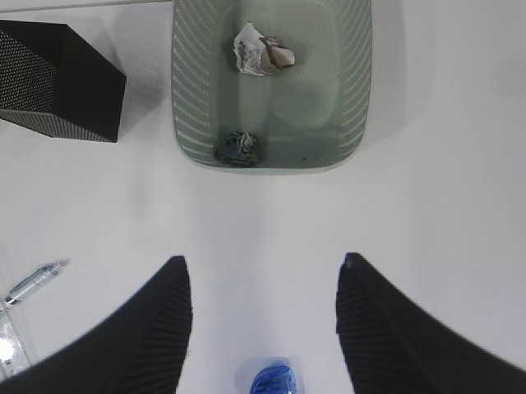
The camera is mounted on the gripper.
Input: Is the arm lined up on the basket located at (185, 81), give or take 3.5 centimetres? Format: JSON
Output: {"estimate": false}
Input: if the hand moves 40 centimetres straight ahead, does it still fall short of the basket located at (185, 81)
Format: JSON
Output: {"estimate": false}
